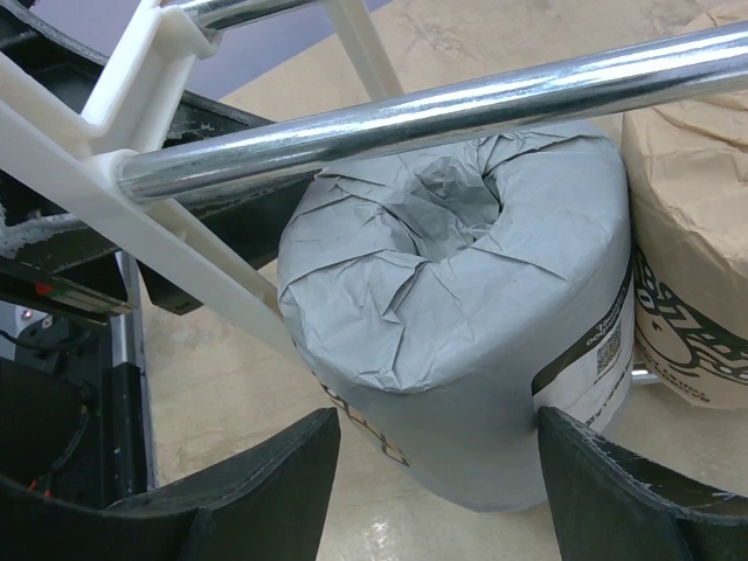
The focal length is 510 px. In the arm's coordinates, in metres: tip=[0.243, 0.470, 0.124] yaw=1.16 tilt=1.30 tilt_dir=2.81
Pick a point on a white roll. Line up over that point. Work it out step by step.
White roll: pixel (456, 286)
Where the gripper would land: (434, 412)
Gap right in the picture ≈ 0.017 m
Gap up in the picture ≈ 0.017 m
Picture right, in the arm's axes = (cos(yaw), sin(yaw)) = (cos(1.16), sin(1.16)) = (0.399, 0.917)
Picture up, in the arm's axes = (-sin(yaw), cos(yaw)) = (-0.917, 0.399)
Move = gap right × picture right + gap up × picture up = 0.017 × (0.399, 0.917) + 0.017 × (-0.917, 0.399) = (-0.009, 0.022) m
Goal = tip + move = (0.243, 0.470) + (-0.009, 0.022) = (0.234, 0.492) m
Length of the move = √((-0.009)² + 0.022²) = 0.024 m
Lined up already (within 0.02 m)? 0.024 ≥ 0.02, so no
